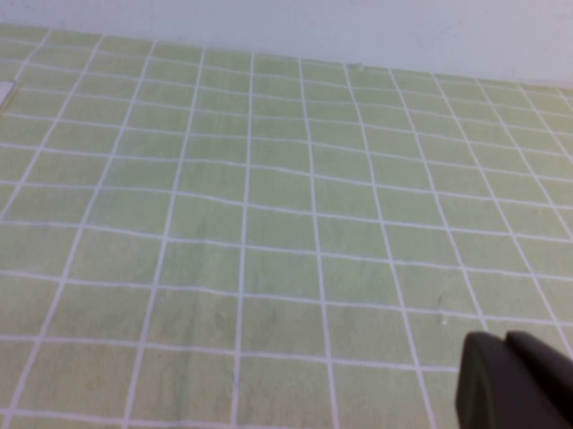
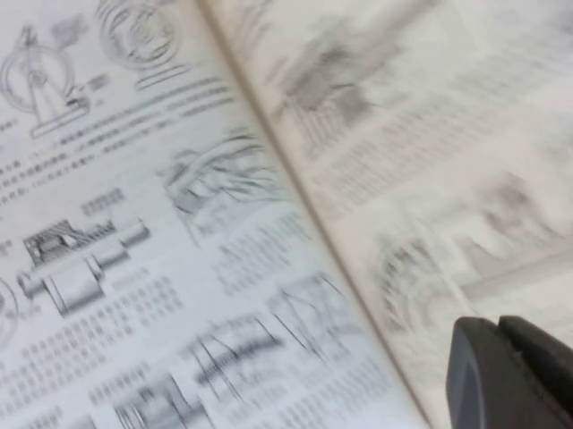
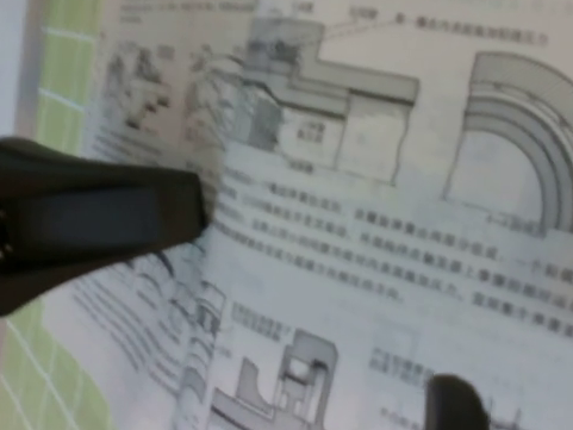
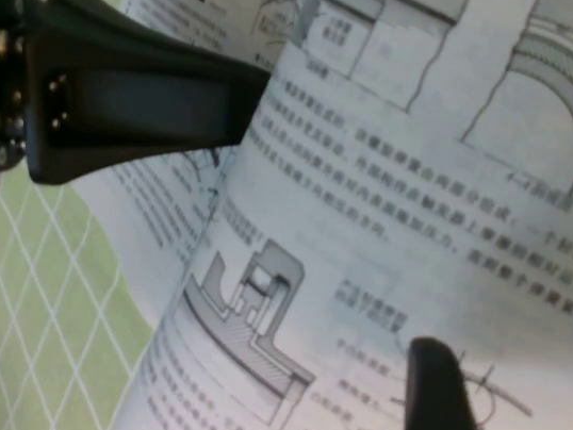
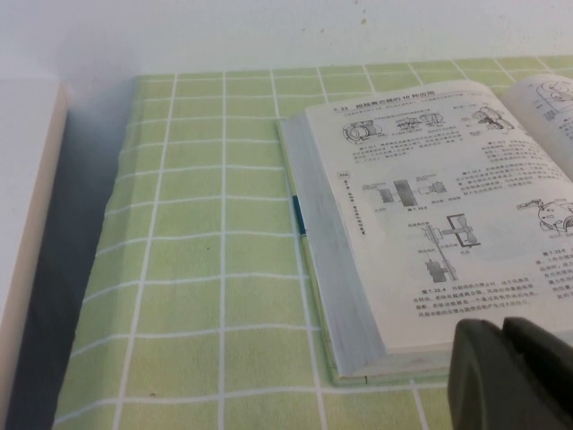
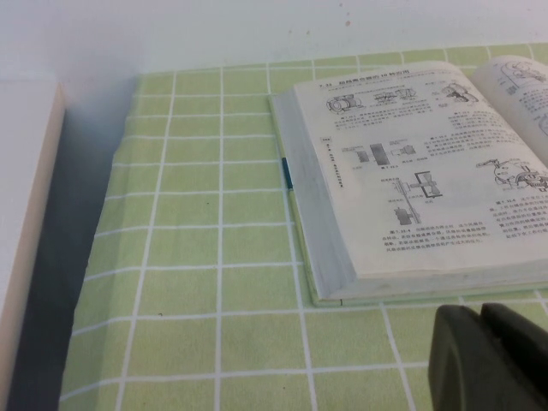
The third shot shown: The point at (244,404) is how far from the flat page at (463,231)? About 8 centimeters apart.
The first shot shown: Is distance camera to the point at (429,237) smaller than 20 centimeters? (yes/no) No.
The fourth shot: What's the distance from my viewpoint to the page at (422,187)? The depth is 15 centimeters.
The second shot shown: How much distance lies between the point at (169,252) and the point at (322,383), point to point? Around 9 centimeters.
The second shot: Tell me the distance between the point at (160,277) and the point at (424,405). Straight line: 13 centimeters.
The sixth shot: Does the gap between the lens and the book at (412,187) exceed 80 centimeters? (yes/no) No.
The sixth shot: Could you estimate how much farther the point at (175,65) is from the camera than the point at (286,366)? That's about 28 centimeters.
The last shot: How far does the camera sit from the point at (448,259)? About 32 centimeters.
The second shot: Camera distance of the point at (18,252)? 23 centimeters, roughly.
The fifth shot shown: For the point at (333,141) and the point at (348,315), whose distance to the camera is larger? It's the point at (333,141).
